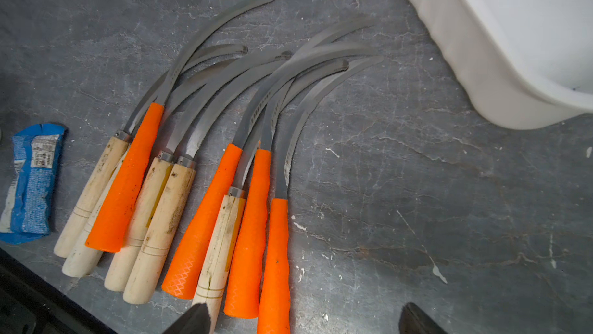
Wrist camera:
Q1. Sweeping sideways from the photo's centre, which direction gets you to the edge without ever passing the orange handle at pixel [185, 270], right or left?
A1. Right.

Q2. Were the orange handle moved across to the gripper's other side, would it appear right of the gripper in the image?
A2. Yes.

